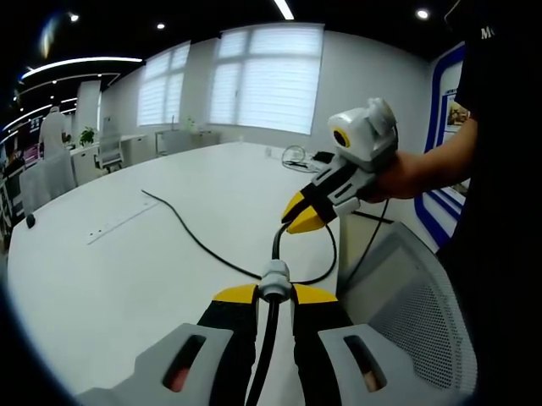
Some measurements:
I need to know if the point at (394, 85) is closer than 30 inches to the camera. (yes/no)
No.
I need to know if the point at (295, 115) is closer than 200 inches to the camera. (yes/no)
Yes.
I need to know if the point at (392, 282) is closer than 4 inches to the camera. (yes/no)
No.
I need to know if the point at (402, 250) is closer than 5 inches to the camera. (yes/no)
No.
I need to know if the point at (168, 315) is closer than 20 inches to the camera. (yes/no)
Yes.
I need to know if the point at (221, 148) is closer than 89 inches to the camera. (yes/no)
Yes.
